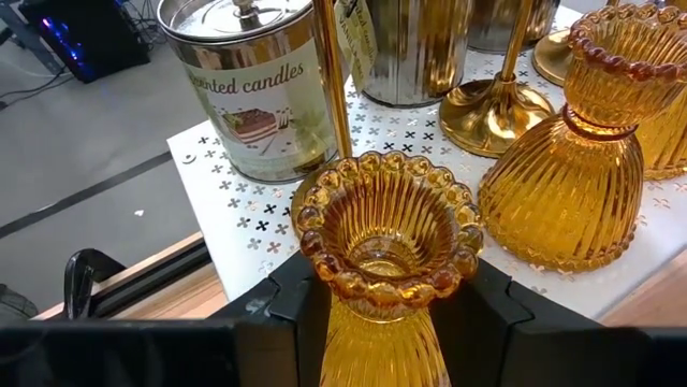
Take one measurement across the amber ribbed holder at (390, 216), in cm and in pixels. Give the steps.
Physical size: about 3.3 cm
Edge pixels: (316, 269), (476, 269)
Size in the image = 476 - 316 = 160 px
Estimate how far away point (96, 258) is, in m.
0.353
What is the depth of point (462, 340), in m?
0.076
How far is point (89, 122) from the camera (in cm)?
180.3
